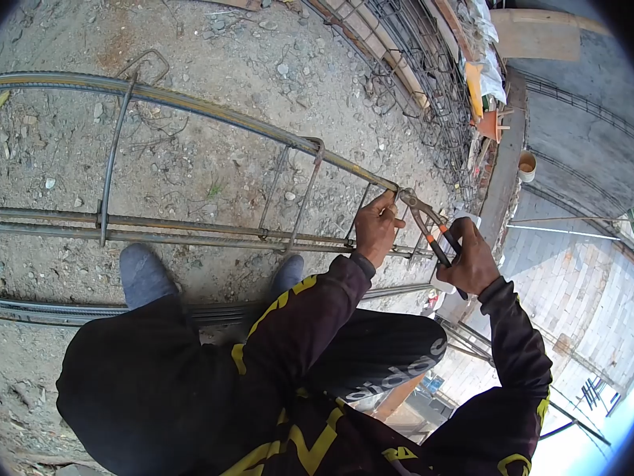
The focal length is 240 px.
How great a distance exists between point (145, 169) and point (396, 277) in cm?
118.8

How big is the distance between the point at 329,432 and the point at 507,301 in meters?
0.298

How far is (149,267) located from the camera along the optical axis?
36.0cm

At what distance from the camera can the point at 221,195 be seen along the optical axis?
18.37 inches

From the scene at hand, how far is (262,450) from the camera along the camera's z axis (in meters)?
0.138

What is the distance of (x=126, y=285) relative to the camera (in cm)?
33.9

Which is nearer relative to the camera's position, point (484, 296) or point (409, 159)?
point (484, 296)

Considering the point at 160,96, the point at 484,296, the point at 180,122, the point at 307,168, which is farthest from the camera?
the point at 307,168

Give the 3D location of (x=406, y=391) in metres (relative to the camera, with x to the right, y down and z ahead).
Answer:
(1.035, 1.712, 2.221)

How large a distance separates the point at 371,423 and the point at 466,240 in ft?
0.961

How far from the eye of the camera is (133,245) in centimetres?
33.1

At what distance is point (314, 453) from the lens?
0.157 metres

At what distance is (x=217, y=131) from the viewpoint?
0.420 metres

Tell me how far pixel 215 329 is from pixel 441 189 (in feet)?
4.356

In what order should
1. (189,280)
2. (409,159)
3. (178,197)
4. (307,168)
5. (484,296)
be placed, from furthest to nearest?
(409,159)
(307,168)
(189,280)
(178,197)
(484,296)

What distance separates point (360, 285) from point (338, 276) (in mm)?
37

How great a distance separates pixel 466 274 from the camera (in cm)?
32.4

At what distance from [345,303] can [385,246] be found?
4.25 inches

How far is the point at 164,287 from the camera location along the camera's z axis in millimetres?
385

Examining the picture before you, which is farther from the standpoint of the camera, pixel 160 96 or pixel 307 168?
pixel 307 168

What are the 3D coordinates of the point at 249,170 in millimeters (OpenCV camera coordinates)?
(-145, -146, 497)

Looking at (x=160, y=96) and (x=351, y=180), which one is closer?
(x=160, y=96)

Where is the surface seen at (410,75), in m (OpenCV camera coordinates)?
(0.317, -0.540, 0.635)
